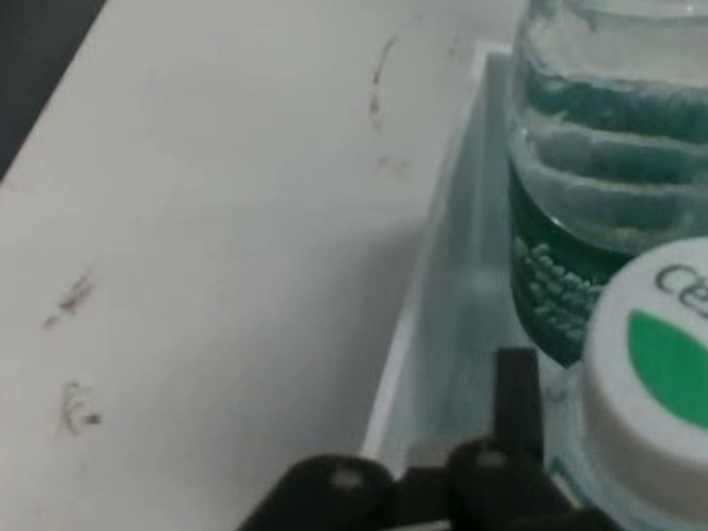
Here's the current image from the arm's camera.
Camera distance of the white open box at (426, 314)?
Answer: Around 299 millimeters.
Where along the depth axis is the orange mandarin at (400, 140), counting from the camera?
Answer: Not in the image.
